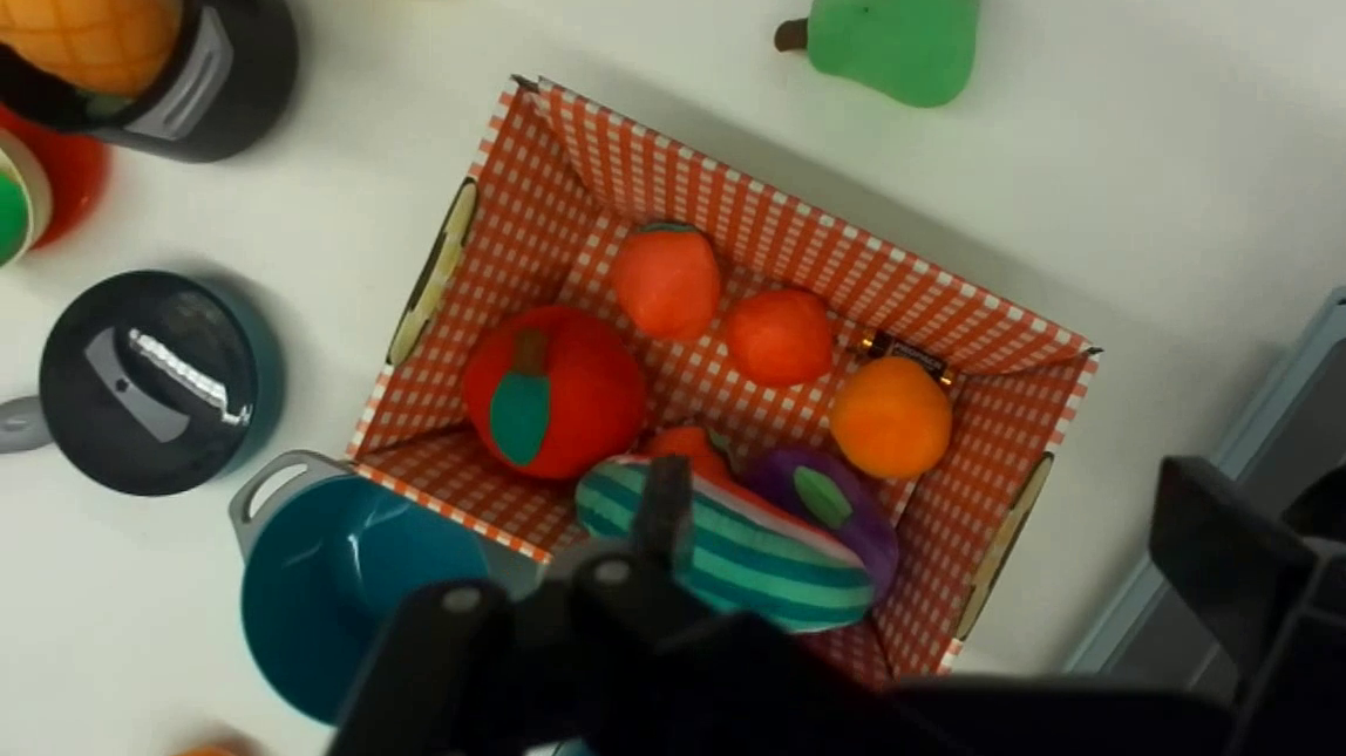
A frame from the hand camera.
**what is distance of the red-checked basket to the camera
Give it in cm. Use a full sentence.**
The camera sees the red-checked basket at a depth of 35.8 centimeters.

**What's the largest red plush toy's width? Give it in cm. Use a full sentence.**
The largest red plush toy is approximately 7.7 centimeters in width.

